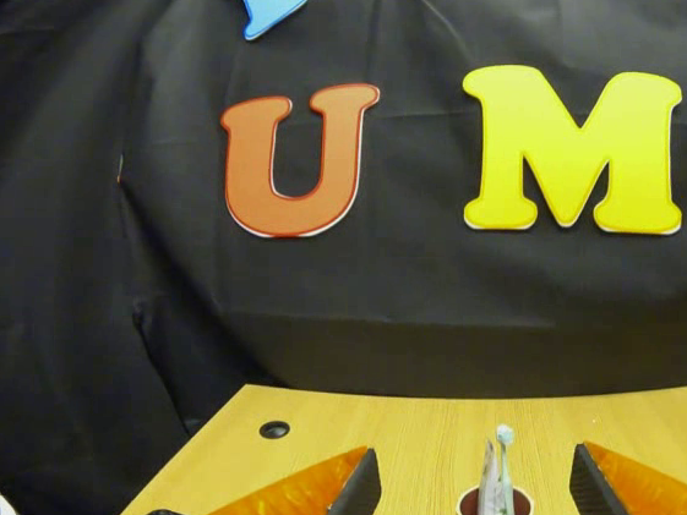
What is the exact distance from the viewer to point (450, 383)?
592mm

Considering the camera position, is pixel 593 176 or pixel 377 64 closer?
pixel 593 176

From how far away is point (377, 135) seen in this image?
58.0 centimetres

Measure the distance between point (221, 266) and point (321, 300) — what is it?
0.678 feet

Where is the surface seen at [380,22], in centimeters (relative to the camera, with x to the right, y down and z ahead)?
(1.7, -44.7, 55.4)

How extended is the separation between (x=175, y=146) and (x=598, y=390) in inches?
35.98

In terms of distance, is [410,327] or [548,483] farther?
[410,327]

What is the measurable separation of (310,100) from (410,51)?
18.0 centimetres

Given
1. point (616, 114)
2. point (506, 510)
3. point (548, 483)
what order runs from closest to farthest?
point (506, 510) < point (548, 483) < point (616, 114)

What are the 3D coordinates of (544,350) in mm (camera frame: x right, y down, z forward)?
(307, 164, 532)

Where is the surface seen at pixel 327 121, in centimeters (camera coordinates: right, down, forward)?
(-4.0, -24.4, 60.1)

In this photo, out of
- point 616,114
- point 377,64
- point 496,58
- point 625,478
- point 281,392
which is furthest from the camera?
point 281,392

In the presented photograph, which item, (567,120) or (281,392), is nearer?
(567,120)

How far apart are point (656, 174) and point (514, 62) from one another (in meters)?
0.293

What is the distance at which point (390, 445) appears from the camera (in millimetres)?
502

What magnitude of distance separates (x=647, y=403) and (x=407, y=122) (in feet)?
2.152

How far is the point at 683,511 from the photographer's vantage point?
52mm

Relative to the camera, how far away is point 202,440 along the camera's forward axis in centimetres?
55.4

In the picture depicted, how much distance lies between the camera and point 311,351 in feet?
2.159

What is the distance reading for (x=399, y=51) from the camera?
1.808 feet

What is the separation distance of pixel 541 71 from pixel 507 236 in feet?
0.986

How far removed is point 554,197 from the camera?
49.9 cm

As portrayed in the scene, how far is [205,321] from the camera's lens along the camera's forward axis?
2.385 feet
